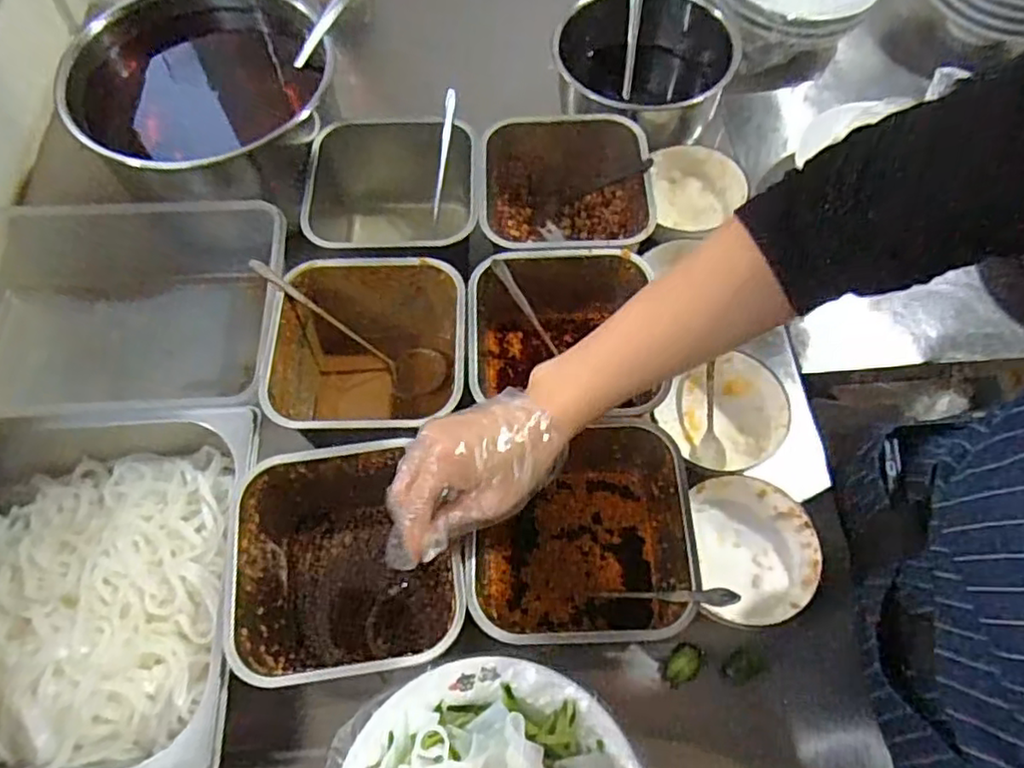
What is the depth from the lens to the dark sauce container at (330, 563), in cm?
50.6
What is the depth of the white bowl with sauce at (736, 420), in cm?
59.6
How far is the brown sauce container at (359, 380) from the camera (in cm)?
59.9
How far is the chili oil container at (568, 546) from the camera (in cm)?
50.8
